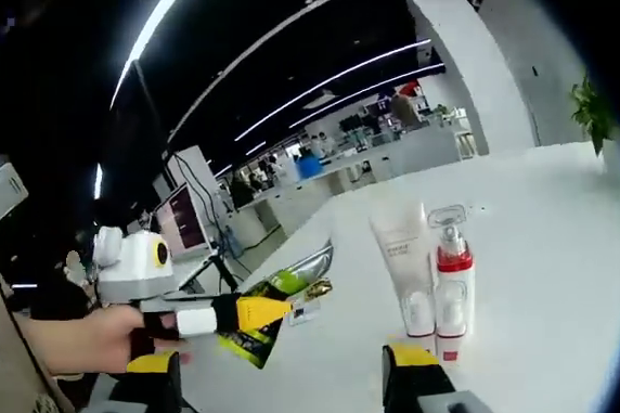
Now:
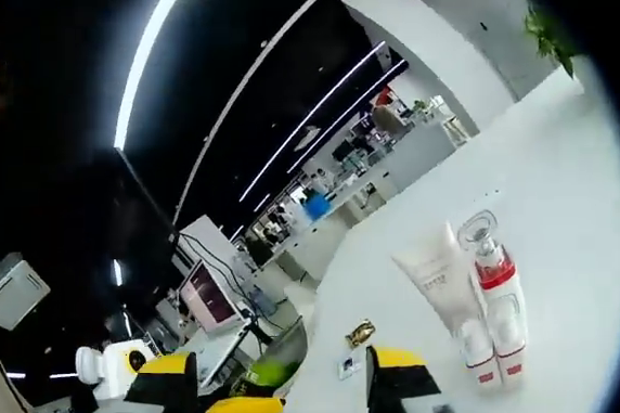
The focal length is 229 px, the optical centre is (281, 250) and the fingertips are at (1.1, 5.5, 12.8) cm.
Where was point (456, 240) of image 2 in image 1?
[426, 219]
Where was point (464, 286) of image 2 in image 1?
[422, 261]
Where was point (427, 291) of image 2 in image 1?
[389, 256]
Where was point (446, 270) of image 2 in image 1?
[410, 242]
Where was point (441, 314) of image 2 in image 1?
[395, 281]
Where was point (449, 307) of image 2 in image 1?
[404, 275]
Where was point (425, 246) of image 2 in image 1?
[397, 216]
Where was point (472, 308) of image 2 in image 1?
[424, 281]
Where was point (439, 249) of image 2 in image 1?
[409, 222]
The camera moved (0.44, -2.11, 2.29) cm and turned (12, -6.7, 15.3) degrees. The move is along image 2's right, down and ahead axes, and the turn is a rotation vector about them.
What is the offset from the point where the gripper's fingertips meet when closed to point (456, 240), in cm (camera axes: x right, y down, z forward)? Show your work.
Match in image 1: (426, 219)
Lens distortion: too large to triangulate
Depth ≈ 14.7 cm
Right of the camera ≈ 14.5 cm
Down from the camera ≈ -0.9 cm
Offset = (right, down, depth) - fingertips = (14.5, -0.9, 14.7) - (1.1, 5.5, 12.8) = (13.4, -6.4, 1.9) cm
Between the fingers? no
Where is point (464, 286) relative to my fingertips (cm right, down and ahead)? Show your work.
Match in image 1: (422, 261)
Lens distortion: too large to triangulate
Depth ≈ 15.0 cm
Right of the camera ≈ 16.0 cm
Down from the camera ≈ 3.2 cm
Offset = (right, down, depth) - fingertips = (16.0, 3.2, 15.0) - (1.1, 5.5, 12.8) = (14.9, -2.3, 2.2) cm
Between the fingers? no
